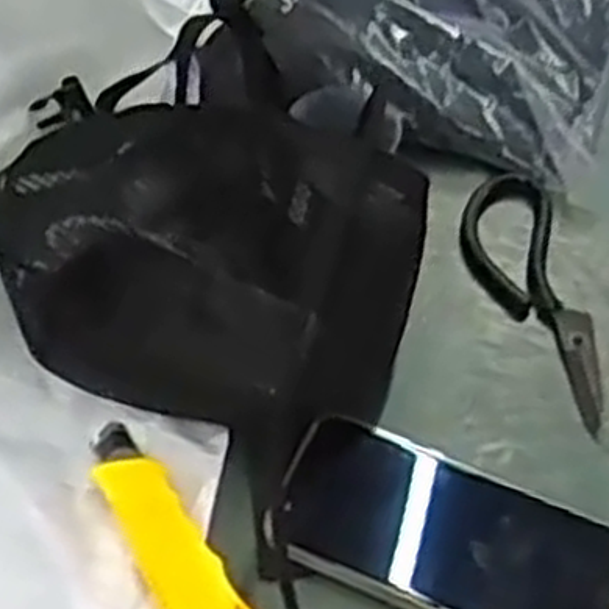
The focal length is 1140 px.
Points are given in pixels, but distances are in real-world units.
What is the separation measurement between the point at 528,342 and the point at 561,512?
0.336 feet

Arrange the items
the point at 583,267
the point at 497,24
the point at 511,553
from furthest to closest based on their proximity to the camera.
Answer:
the point at 497,24
the point at 583,267
the point at 511,553

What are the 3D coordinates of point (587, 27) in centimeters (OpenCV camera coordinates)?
(18.6, -18.2, 74.3)

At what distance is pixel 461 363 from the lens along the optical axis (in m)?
0.603

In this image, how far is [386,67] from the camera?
686mm

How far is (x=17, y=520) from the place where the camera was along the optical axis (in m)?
0.535

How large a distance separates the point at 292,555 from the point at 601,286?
0.775 feet

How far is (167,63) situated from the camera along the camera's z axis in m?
0.640

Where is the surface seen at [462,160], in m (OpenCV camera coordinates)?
(0.096, -0.087, 0.687)

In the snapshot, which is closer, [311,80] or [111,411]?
[111,411]

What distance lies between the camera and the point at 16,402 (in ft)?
1.890

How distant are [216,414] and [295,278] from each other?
79 mm

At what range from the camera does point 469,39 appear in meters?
0.690

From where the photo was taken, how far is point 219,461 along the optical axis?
562mm

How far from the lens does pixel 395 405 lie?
0.588 m

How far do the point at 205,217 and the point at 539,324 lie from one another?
0.193 meters

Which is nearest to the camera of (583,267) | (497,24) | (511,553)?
(511,553)

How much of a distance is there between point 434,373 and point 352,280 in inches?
2.99

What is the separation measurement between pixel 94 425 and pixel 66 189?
129 millimetres

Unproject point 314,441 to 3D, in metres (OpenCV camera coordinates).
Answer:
(0.005, 0.067, 0.564)

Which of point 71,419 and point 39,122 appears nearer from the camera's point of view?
point 71,419

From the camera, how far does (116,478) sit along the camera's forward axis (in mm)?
545

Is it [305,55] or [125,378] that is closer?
[125,378]
